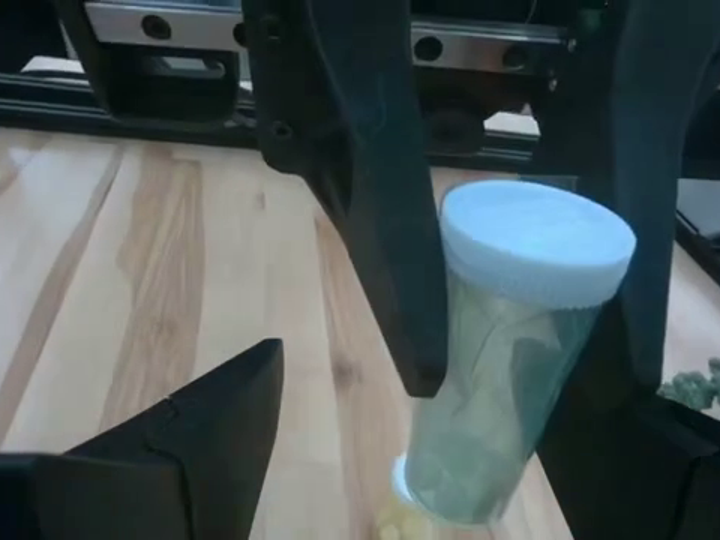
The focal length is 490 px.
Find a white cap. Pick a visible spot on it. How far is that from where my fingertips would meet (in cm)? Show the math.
Where the fingertips would meet: pixel (401, 355), depth ≈ 10.9 cm
White cap: pixel (537, 245), depth ≈ 6.3 cm
Ahead = object depth − fingertip depth = 6.3 − 10.9 = -4.6 cm
Right of the fingertips ≈ 1.3 cm
Down from the fingertips ≈ -2.2 cm
Distance = √(ahead² + right² + down²) = √((-4.6)² + 1.3² + (-2.2)²) = 5.3 cm
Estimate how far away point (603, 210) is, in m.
0.072
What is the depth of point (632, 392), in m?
0.067
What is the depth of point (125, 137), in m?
0.486
